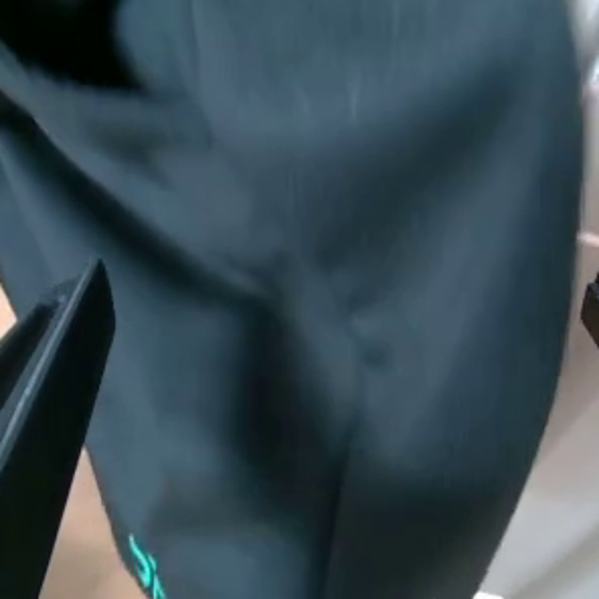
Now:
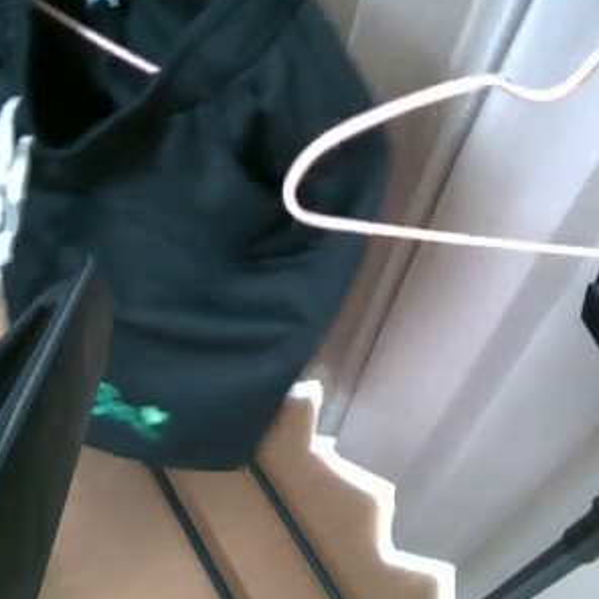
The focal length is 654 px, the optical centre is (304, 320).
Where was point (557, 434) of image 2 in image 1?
out of view
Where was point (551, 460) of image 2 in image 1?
out of view
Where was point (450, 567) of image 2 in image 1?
out of view
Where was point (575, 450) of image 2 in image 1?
out of view
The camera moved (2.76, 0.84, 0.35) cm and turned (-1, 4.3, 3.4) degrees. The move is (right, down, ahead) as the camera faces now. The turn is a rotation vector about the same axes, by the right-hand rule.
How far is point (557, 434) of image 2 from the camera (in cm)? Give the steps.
Match in image 1: out of view, so can't triangulate
Depth by eye ≈ 82.5 cm
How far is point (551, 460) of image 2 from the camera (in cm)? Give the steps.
Match in image 1: out of view, so can't triangulate
Depth by eye ≈ 85.8 cm
